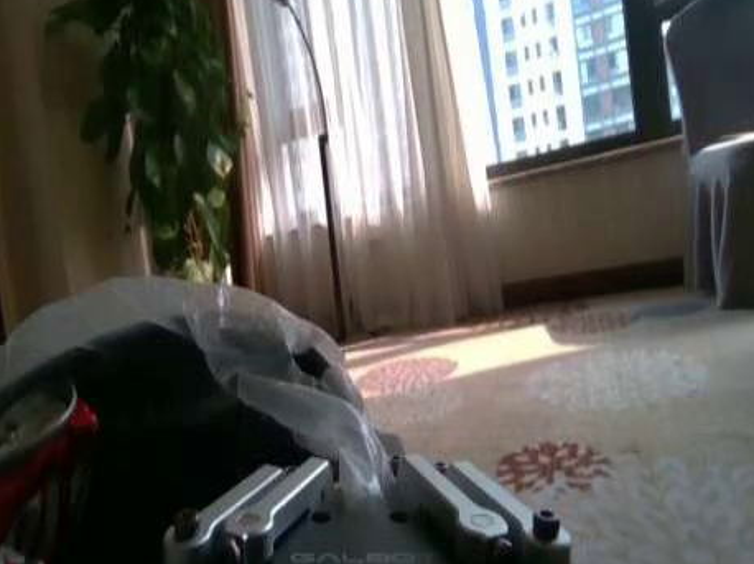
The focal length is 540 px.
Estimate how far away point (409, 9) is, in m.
2.53
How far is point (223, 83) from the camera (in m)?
2.42
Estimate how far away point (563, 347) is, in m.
1.72
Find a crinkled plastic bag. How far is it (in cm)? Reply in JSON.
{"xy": [246, 336], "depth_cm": 22.3}
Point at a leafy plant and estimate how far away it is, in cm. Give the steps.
Position in the image: (167, 84)
Edge pixels: (86, 113), (224, 69)
Size in pixels = √((224 - 86)² + (113 - 69)²) = 145 px
Actual size ≈ 60.4 cm
Depth = focal length × actual size / size in pixels = 540 × 60.4 / 145 = 224.9 cm
